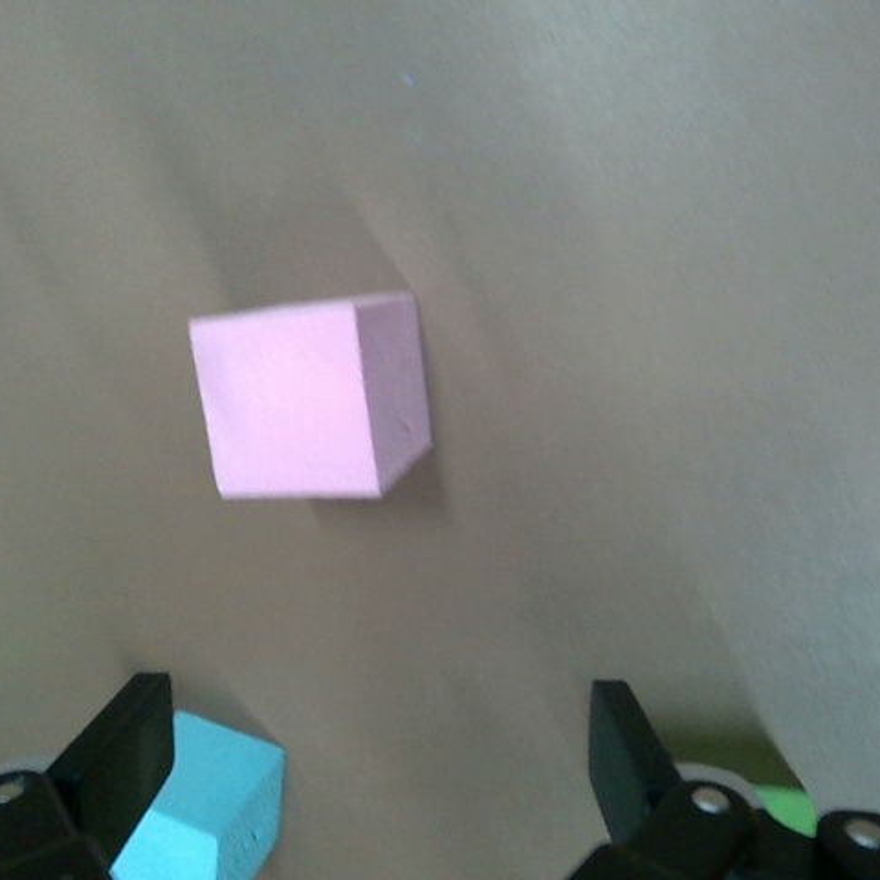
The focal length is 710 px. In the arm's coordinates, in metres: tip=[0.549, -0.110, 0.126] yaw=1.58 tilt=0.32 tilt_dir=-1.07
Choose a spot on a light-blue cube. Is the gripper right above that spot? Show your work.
Light-blue cube: at (209, 807)
Where the gripper would land: (492, 526)
Gap right in the picture ≈ -0.117 m
Gap up in the picture ≈ -0.125 m
Picture right, in the arm's axes = (cos(yaw), sin(yaw)) = (cos(1.58), sin(1.58)) = (-0.009, 1.000)
Picture up, in the arm's axes = (-sin(yaw), cos(yaw)) = (-1.000, -0.009)
Move = gap right × picture right + gap up × picture up = -0.117 × (-0.009, 1.000) + (-0.125) × (-1.000, -0.009) = (0.126, -0.116) m
New position = tip + move = (0.549, -0.110) + (0.126, -0.116) = (0.675, -0.226) m
Distance to move = √(0.126² + (-0.116)²) = 0.171 m
Lined up (within 0.02 m)? 0.171 ≥ 0.02, so no
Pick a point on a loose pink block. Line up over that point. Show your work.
Loose pink block: at (308, 395)
Where the gripper would land: (492, 526)
Gap right in the picture ≈ -0.047 m
Gap up in the picture ≈ 0.062 m
Picture right, in the arm's axes = (cos(yaw), sin(yaw)) = (cos(1.58), sin(1.58)) = (-0.009, 1.000)
Picture up, in the arm's axes = (-sin(yaw), cos(yaw)) = (-1.000, -0.009)
Move = gap right × picture right + gap up × picture up = -0.047 × (-0.009, 1.000) + 0.062 × (-1.000, -0.009) = (-0.062, -0.048) m
New position = tip + move = (0.549, -0.110) + (-0.062, -0.048) = (0.487, -0.158) m
Distance to move = √((-0.062)² + (-0.048)²) = 0.078 m
Lined up to begin with (within 0.02 m)? 0.078 ≥ 0.02, so no
